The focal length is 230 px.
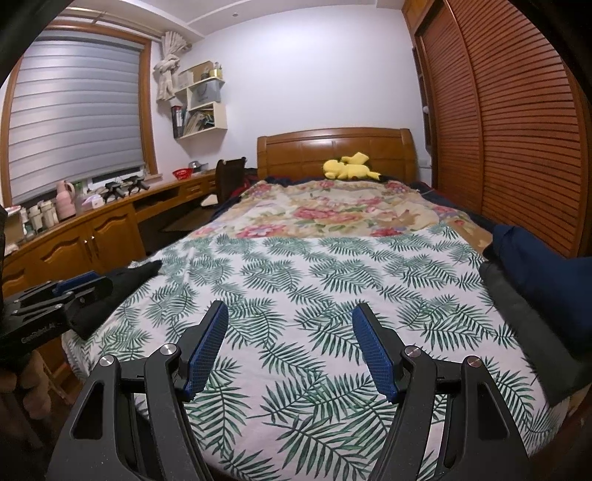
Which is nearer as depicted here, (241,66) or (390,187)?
(390,187)

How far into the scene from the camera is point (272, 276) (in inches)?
24.10

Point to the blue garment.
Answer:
(548,274)

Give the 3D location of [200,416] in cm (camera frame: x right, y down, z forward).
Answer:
(-12.2, 23.4, 22.8)

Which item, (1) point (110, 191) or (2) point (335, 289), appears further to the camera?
(1) point (110, 191)

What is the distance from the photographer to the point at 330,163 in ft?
5.796

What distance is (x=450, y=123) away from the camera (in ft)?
3.508

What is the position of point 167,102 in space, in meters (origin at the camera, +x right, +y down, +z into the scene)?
(-1.269, -1.484, 1.767)

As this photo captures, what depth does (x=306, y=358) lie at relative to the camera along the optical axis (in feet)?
1.065

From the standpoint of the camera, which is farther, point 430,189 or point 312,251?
point 430,189

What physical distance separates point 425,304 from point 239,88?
2.418 metres

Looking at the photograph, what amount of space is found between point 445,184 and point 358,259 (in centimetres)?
122.4

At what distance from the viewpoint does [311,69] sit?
1.696 m

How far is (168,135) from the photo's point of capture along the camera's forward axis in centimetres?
191.6

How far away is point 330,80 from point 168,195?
1.776 metres

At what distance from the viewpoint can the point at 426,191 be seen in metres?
1.363

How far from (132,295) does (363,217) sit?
0.977 metres

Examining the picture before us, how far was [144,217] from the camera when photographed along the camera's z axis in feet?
4.252
